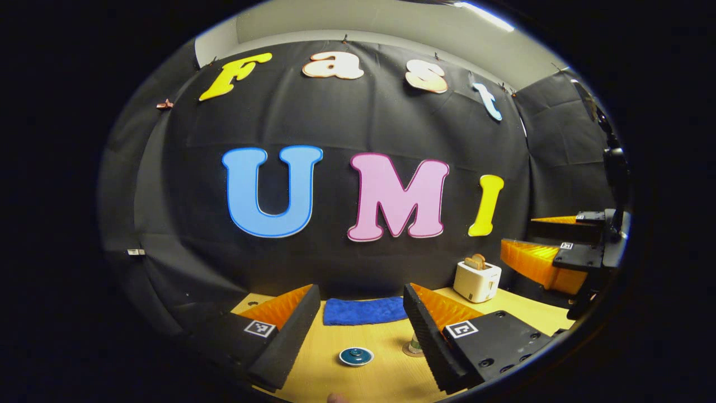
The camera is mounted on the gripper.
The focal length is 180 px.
Roughly how far is point (315, 106) from point (504, 222) in the actual scene? (in centimetres) Digits only.
Answer: 96
What is the true 3D distance from the folded blue towel at (364, 310) to the white toaster at (476, 281)? (in centimetres) Digits only.
Answer: 44
What's the distance from my viewpoint to the white toaster at (476, 281)? (in centimetres) Digits only.
Answer: 50
Verify: point (479, 249) has smaller depth from the camera than the folded blue towel at (364, 310).
Answer: No
Guess how far point (221, 294) is from the lens. (in centimetres) Digits only.
Answer: 50
the depth at point (432, 233)? (in centimetres) Digits only.
Answer: 60
I want to know how far point (479, 249) is from point (432, 233). (in centimetres) Digits only.
Answer: 30
